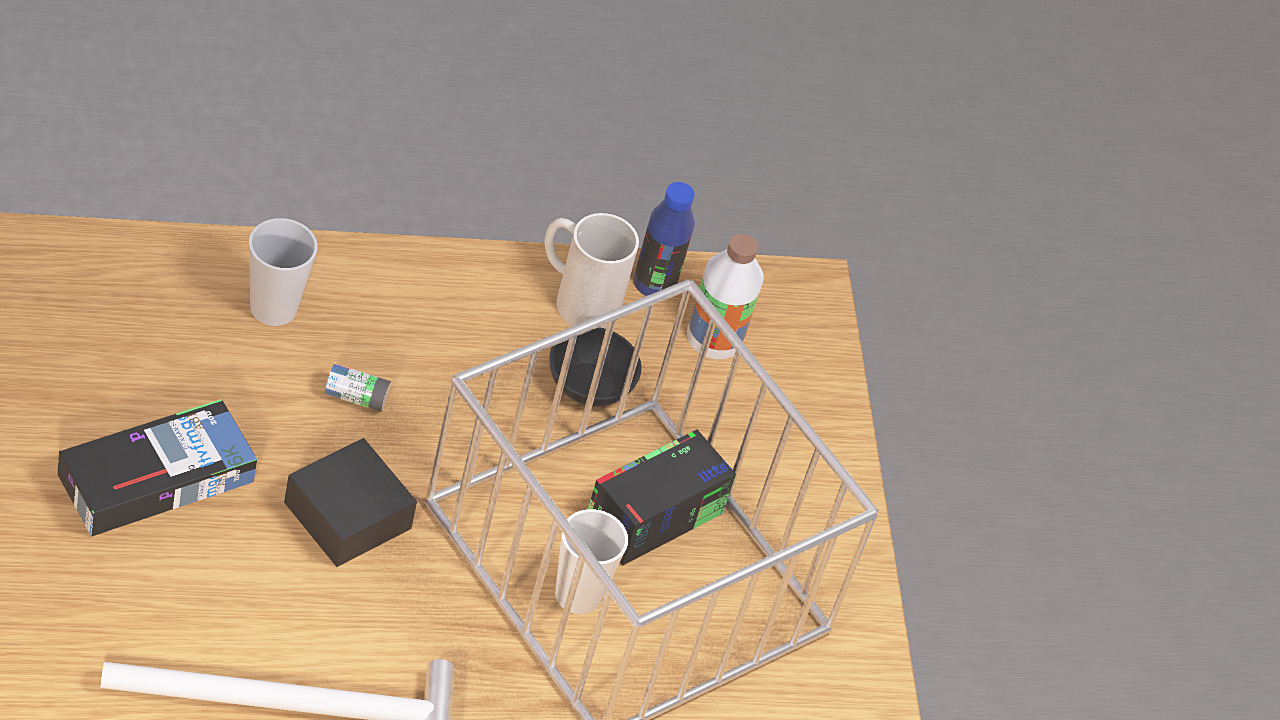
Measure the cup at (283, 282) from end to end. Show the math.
Real span ≈ 11.2 cm
Edge pixels: (283, 218), (283, 324)
Span in pixels = 324 - 218 = 106 px
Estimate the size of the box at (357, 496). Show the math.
Real span ≈ 10.4 cm
Edge pixels: (303, 525), (396, 477)
Span in pixels = √((396 - 303)² + (525 - 477)²) = 105 px
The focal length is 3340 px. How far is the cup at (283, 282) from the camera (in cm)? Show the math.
Distance from the camera = focal length × real span / span in pixels = 3340 × 11.2 / 106 = 352.9 cm
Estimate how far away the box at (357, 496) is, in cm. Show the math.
Distance from the camera = focal length × real span / span in pixels = 3340 × 10.4 / 105 = 330.8 cm
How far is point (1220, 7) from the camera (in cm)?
542.8
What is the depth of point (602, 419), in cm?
347.5
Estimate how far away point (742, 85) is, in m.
5.117
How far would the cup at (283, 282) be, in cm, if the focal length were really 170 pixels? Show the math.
Distance from the camera = focal length × real span / span in pixels = 170 × 11.2 / 106 = 18.0 cm
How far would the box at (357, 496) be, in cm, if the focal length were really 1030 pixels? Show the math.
Distance from the camera = focal length × real span / span in pixels = 1030 × 10.4 / 105 = 102.0 cm
